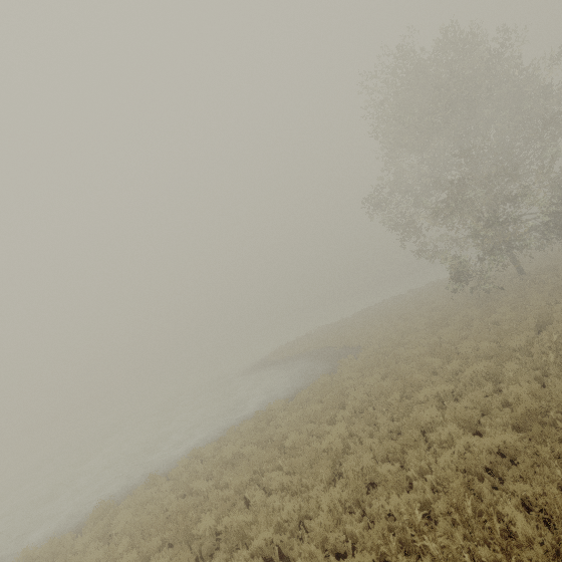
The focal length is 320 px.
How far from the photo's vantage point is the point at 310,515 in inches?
289

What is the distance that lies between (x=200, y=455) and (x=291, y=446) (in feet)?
15.8

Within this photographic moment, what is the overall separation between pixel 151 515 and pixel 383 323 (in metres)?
20.2

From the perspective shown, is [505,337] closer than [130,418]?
Yes

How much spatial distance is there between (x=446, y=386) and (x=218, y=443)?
9.53 m

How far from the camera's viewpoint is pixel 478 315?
17.5 m

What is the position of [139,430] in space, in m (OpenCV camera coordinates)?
(-10.99, 11.63, 25.38)

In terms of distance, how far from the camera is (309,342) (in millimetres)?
31492

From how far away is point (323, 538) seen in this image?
662 centimetres

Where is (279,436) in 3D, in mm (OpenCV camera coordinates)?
(-53, 5823, 12202)

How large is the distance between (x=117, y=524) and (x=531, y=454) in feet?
36.3

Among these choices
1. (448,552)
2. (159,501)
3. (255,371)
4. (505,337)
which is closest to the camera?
(448,552)

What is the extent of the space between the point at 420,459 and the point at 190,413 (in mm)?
19814

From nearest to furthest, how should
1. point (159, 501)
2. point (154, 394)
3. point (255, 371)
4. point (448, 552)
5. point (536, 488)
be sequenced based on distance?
1. point (448, 552)
2. point (536, 488)
3. point (159, 501)
4. point (255, 371)
5. point (154, 394)

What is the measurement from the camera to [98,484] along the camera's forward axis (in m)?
16.5

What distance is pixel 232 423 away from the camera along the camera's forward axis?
57.7ft

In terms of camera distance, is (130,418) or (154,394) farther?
(154,394)

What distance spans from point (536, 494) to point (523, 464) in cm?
119

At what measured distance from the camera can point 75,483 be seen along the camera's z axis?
18324 mm

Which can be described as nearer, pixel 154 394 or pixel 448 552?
pixel 448 552

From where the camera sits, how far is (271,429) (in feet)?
42.6

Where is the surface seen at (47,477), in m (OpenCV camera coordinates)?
(-15.74, 13.24, 22.06)
